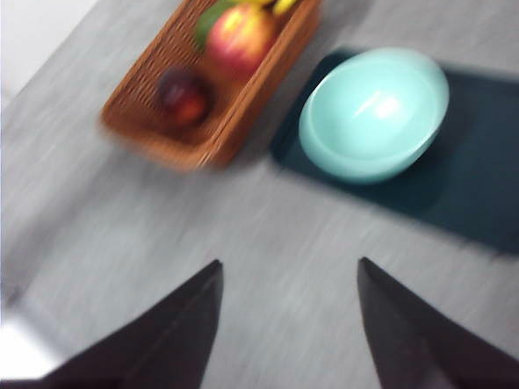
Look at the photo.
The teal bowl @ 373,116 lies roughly 30.3 cm from the fingertips.
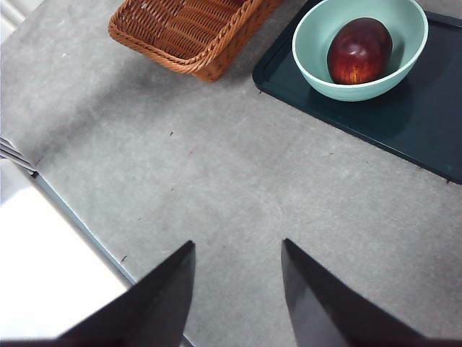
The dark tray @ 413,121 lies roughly 26.7 cm from the fingertips.
